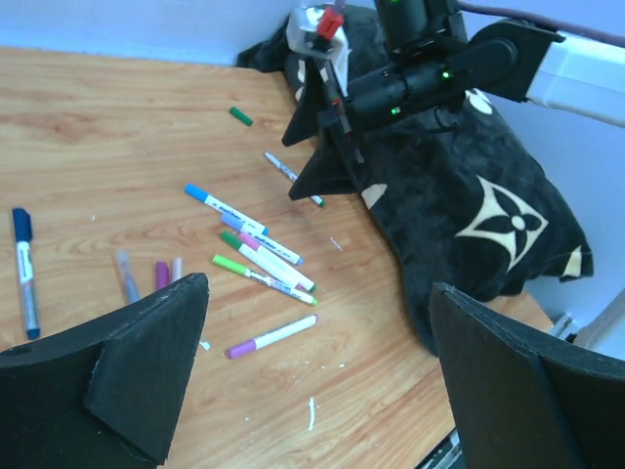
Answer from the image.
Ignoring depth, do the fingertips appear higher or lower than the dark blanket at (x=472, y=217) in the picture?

Lower.

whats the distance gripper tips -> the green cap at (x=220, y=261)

13.1 in.

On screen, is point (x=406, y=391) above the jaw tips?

No.

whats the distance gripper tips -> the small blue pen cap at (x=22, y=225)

14.7 in.

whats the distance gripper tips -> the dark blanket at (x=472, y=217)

16.4 in.

